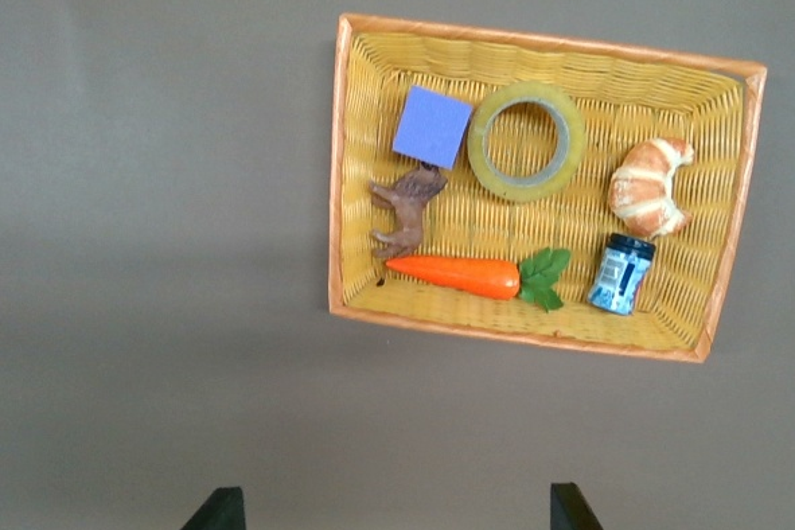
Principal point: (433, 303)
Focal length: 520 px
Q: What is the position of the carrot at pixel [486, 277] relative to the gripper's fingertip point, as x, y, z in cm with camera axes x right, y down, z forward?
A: (6.6, -8.7, 38.7)
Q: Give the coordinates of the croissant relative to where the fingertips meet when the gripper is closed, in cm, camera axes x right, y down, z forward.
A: (21.4, -17.7, 34.4)
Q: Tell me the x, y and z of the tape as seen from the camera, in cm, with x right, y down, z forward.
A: (9.5, -11.4, 51.2)
